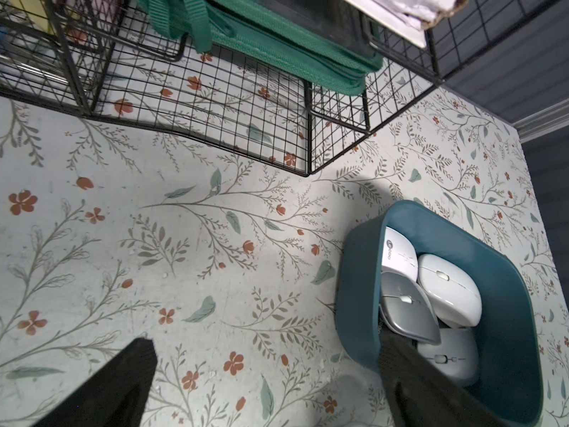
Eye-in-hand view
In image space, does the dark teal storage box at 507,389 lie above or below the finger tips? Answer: Below.
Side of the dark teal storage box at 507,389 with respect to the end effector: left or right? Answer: Right.
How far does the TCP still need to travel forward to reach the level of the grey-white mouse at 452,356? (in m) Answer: 0.107 m.
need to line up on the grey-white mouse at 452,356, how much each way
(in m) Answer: Right 0.212 m; down 0.166 m.
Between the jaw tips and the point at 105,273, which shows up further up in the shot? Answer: The point at 105,273.
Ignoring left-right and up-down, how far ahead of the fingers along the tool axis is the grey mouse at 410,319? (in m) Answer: 0.087 m.
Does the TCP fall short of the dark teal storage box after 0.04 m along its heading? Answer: Yes.
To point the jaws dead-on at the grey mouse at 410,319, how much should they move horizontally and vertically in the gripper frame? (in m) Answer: Right 0.131 m; down 0.087 m.
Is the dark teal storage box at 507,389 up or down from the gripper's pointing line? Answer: Down.
